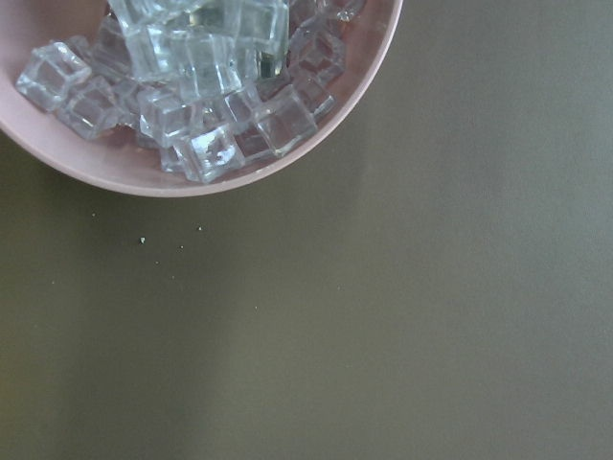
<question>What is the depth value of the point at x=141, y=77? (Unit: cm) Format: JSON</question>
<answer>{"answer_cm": 20.3}</answer>
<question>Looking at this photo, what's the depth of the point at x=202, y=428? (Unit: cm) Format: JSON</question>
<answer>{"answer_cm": 29.0}</answer>
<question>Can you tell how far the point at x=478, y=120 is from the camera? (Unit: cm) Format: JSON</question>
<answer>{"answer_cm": 27.9}</answer>
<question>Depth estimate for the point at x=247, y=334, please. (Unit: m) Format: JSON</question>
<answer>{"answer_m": 0.287}</answer>
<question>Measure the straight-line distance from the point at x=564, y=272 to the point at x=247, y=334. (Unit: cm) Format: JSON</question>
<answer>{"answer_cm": 20.7}</answer>
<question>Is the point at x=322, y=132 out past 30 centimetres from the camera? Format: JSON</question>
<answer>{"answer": false}</answer>
